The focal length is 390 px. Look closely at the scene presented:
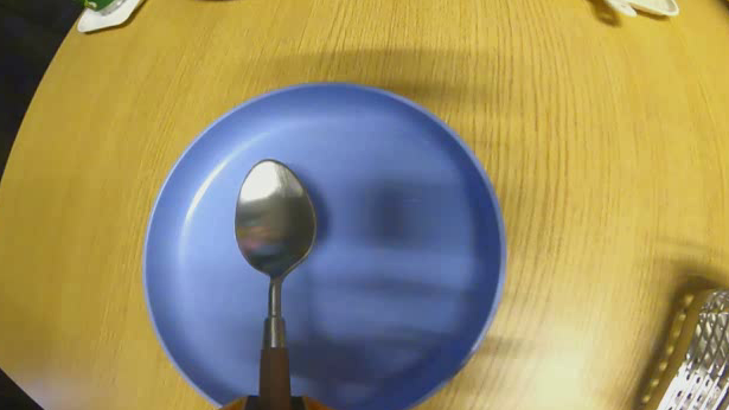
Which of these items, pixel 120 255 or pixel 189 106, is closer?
pixel 120 255

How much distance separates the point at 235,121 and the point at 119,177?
0.442 feet

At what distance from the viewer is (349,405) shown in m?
0.176

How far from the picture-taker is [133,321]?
0.234 meters

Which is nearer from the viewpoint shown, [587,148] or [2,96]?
[587,148]

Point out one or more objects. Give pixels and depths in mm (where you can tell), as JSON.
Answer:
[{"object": "silver metal spoon", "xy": [275, 224]}, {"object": "round wooden desk", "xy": [579, 117], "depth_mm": 205}, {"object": "round blue plate", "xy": [389, 165], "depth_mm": 215}]

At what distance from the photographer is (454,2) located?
0.251 m

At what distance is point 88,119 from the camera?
1.021ft

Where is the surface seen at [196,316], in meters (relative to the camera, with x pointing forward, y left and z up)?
(0.209, 0.100, -0.077)

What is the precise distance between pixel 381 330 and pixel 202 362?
107 mm

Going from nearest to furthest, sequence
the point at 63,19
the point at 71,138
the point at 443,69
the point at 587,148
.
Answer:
the point at 587,148
the point at 443,69
the point at 71,138
the point at 63,19

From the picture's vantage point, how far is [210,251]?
222 millimetres

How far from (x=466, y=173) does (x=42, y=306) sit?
383 millimetres

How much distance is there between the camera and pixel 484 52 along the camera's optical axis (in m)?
0.231

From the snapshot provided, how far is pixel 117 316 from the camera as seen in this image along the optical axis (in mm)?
239

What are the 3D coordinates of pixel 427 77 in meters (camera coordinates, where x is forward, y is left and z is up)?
(0.234, -0.043, 0.093)

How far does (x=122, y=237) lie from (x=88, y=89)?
22.3 centimetres

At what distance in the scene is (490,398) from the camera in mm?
173
